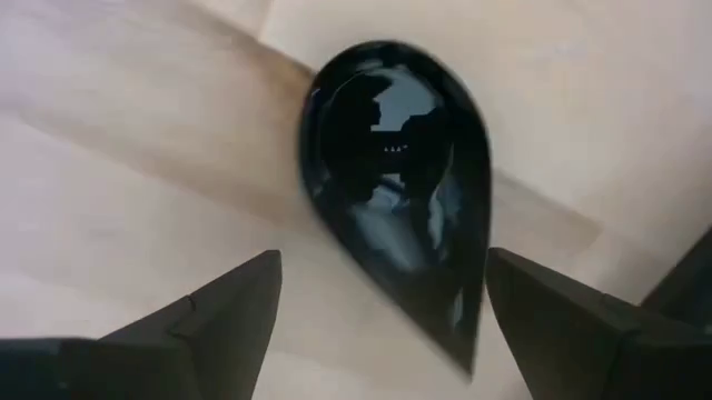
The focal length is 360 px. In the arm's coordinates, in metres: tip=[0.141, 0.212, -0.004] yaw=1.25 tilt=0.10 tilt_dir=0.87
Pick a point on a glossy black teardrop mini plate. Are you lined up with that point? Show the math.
Glossy black teardrop mini plate: pixel (402, 190)
Spot straight below the gripper: (383, 251)
Gap right in the image ≈ 0.005 m
Gap up in the image ≈ 0.021 m
Image right, in the arm's axes = (cos(yaw), sin(yaw)) = (cos(1.25), sin(1.25)) = (0.315, 0.949)
Image up, in the arm's axes = (-sin(yaw), cos(yaw)) = (-0.949, 0.315)
Move = gap right × image right + gap up × image up = 0.005 × (0.315, 0.949) + 0.021 × (-0.949, 0.315) = (-0.018, 0.011) m
Target = tip + move = (0.141, 0.212) + (-0.018, 0.011) = (0.123, 0.223) m
Distance to move = √((-0.018)² + 0.011²) = 0.021 m
Lined up (within 0.02 m)? 0.021 ≥ 0.02, so no
